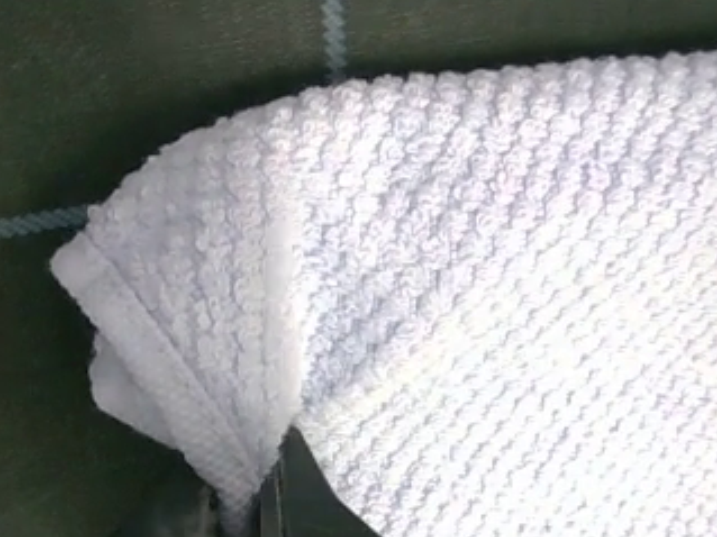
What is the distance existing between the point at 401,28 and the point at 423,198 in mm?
27

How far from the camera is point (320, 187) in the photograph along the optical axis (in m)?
0.133

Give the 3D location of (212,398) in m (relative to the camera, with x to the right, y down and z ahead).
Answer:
(-0.021, 0.019, 0.123)

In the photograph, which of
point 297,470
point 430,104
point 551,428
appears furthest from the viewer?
point 551,428

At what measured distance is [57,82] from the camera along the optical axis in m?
0.124

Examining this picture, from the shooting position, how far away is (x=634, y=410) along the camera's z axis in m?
0.169

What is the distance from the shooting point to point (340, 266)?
137mm

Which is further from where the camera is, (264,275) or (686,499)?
(686,499)

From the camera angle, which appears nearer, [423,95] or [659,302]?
[423,95]

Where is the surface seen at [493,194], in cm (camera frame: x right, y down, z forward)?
(2.1, -1.2, 14.4)

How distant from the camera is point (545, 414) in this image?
16.1 cm

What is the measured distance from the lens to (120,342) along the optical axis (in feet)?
0.399

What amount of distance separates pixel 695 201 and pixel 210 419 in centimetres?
9.2

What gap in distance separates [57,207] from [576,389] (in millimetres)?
95

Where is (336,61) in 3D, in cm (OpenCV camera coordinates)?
(-0.4, -3.2, 14.0)

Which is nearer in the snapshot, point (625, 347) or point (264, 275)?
point (264, 275)

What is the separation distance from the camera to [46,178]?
0.127 metres

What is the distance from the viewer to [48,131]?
0.410 feet

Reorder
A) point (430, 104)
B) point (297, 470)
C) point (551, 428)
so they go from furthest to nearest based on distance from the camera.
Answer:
1. point (551, 428)
2. point (430, 104)
3. point (297, 470)

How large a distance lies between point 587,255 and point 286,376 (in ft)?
0.188

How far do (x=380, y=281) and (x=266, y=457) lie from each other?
0.035 meters

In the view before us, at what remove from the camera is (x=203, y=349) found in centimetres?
12.3

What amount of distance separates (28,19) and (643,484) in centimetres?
13.8
